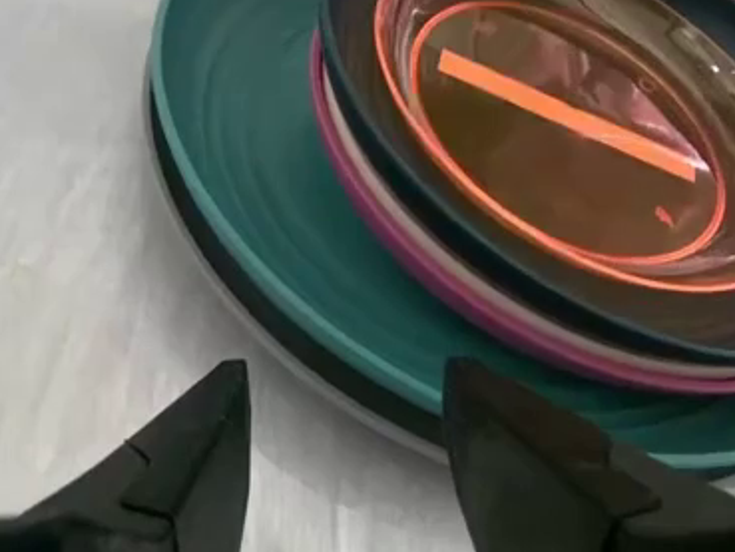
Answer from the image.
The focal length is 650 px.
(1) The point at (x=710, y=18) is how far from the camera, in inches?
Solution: 10.6
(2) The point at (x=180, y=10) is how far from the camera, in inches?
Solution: 8.2
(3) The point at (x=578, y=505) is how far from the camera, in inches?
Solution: 2.7
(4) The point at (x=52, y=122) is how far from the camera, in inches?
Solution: 8.3
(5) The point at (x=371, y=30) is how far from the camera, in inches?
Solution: 8.0
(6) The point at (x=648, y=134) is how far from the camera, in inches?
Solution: 9.7
